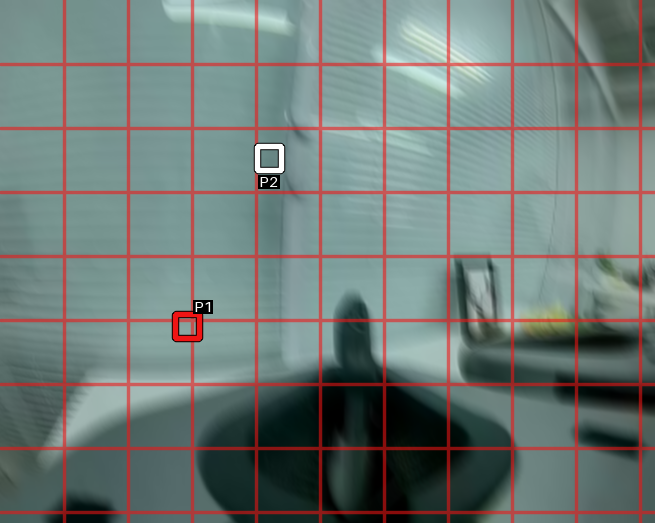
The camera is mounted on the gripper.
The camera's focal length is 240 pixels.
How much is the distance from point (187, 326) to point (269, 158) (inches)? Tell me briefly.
Around 12.4 inches, point to point.

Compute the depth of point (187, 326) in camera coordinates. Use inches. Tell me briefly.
About 15.0 inches.

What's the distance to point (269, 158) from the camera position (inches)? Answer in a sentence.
The camera is 14.4 inches from point (269, 158).

